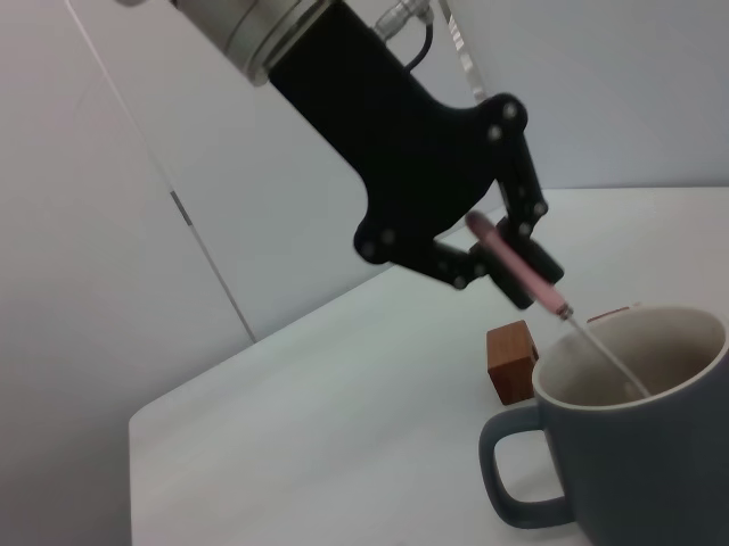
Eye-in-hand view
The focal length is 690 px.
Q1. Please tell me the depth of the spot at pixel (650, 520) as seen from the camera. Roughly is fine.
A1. ~0.28m

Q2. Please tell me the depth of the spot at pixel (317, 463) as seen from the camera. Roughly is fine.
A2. ~0.51m

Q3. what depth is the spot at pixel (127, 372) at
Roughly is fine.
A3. ~0.84m

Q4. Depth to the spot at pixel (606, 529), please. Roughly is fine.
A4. ~0.29m

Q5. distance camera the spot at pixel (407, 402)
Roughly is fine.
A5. ~0.54m

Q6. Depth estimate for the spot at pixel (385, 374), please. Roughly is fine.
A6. ~0.60m

